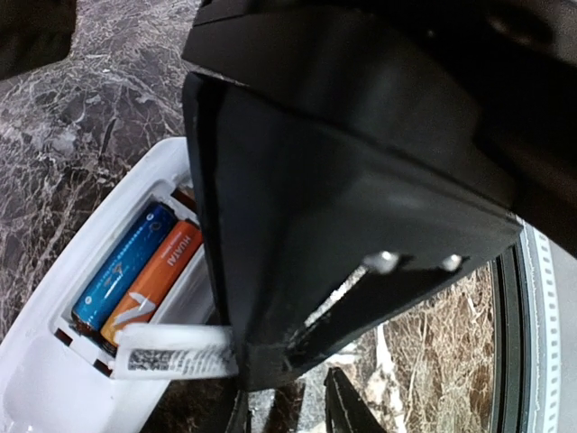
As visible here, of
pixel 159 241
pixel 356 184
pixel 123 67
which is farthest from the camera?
pixel 123 67

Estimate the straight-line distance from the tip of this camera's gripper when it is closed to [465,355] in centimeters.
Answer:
11.1

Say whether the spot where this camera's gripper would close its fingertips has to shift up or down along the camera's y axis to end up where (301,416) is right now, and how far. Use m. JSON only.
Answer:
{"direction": "down", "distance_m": 0.019}

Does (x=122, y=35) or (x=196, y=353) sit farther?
(x=122, y=35)

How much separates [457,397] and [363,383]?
67mm

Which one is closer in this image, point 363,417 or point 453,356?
point 363,417

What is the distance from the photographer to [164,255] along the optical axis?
0.085 meters

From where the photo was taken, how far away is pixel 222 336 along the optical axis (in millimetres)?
81

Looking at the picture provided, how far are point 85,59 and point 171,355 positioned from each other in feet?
0.460

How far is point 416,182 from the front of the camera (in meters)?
0.030

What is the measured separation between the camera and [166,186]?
91 mm

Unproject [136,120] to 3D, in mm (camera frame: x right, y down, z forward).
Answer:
(-61, -41, 117)

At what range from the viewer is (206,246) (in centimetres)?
6.4

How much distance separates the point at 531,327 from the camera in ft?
0.556

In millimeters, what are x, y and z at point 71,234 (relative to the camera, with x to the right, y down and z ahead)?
(-74, 6, 92)

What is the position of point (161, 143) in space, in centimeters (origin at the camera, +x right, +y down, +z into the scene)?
(-4.1, -2.6, 10.0)

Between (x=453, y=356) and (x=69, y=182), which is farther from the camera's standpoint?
(x=453, y=356)

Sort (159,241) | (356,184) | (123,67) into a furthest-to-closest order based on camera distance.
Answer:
(123,67) > (159,241) > (356,184)

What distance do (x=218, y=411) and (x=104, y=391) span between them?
3.1cm

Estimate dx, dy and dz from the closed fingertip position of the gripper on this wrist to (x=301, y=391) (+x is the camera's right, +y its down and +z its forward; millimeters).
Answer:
(5, 10, 10)

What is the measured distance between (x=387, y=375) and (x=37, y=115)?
0.189 meters

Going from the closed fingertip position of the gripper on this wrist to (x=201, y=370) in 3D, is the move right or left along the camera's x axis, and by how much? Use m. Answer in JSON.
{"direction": "left", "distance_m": 0.024}

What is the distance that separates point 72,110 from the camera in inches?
4.21

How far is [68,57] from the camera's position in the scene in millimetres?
114

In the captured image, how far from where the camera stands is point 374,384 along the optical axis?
0.113m

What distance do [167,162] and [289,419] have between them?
10.0cm

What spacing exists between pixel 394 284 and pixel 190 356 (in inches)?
2.15
